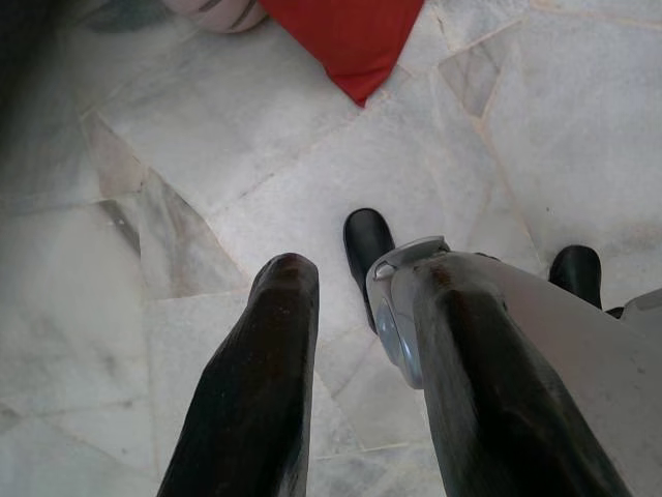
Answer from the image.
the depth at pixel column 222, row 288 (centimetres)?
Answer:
approximately 65.2 centimetres
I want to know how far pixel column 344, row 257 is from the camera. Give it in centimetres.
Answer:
approximately 63.9 centimetres
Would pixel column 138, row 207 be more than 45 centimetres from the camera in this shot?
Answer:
yes
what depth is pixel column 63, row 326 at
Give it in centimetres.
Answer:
approximately 67.2 centimetres
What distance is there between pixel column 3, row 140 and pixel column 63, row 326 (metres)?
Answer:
approximately 0.304 metres
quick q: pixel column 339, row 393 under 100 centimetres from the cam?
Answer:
yes
